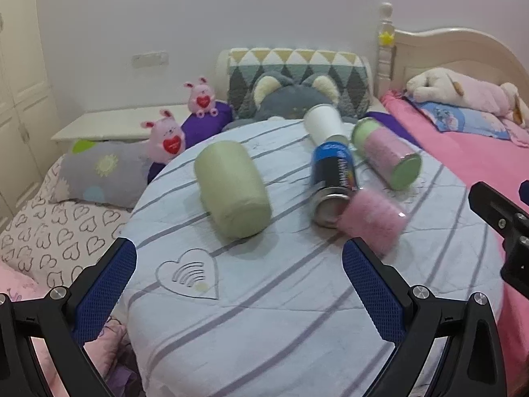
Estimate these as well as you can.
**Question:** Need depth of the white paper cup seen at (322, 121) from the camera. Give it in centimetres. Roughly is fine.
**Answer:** 41 centimetres

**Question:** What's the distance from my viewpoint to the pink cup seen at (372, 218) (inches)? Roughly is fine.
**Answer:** 9 inches

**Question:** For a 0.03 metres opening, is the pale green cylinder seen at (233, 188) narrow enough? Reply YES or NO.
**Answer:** NO

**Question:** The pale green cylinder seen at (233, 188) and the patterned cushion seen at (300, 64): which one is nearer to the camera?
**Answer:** the pale green cylinder

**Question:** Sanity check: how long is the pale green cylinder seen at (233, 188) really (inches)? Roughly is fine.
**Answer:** 5 inches

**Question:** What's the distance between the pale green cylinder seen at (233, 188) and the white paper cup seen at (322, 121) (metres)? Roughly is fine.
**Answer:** 0.23 metres

